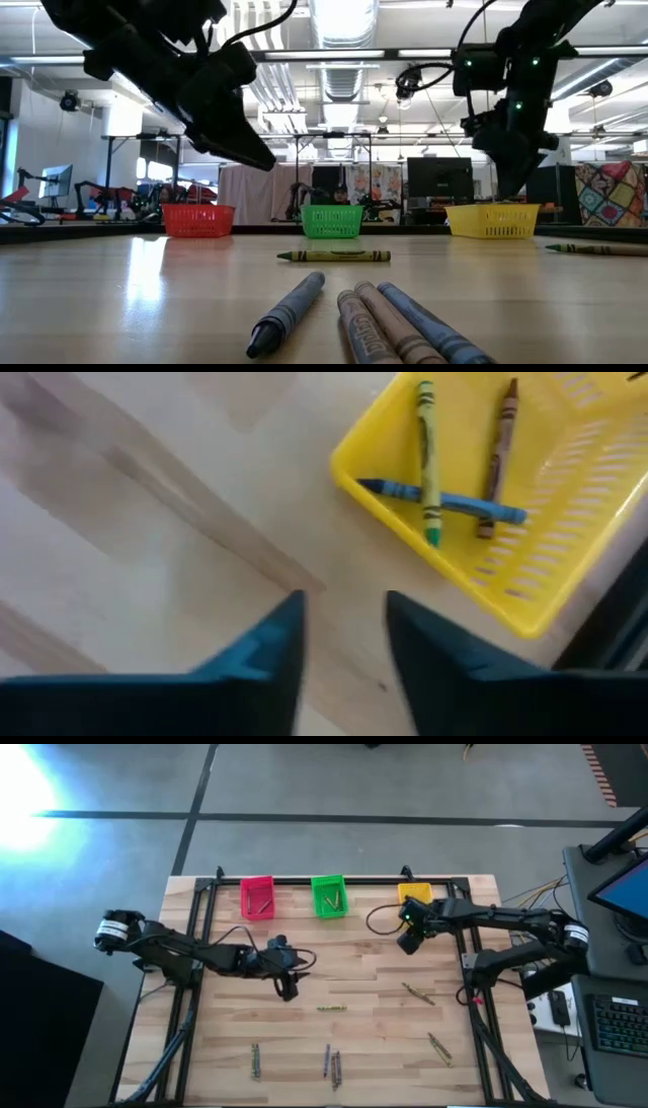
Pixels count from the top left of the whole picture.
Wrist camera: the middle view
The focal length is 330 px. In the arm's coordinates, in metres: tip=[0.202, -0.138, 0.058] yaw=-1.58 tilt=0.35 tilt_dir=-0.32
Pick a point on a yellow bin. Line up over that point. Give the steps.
Yellow bin: pixel (568, 463)
Spot straight below the gripper: (327, 585)
Gap right in the picture ≈ 0.132 m
Gap up in the picture ≈ 0.067 m
Picture right, in the arm's axes = (cos(yaw), sin(yaw)) = (cos(-1.58), sin(-1.58)) = (-0.009, -1.000)
Picture up, in the arm's axes = (-sin(yaw), cos(yaw)) = (1.000, -0.009)
Move = gap right × picture right + gap up × picture up = 0.132 × (-0.009, -1.000) + 0.067 × (1.000, -0.009) = (0.066, -0.133) m
Target = tip + move = (0.202, -0.138) + (0.066, -0.133) = (0.268, -0.271) m
Distance to move = √(0.066² + (-0.133)²) = 0.148 m
Lined up to begin with (within 0.02 m)? 0.148 ≥ 0.02, so no
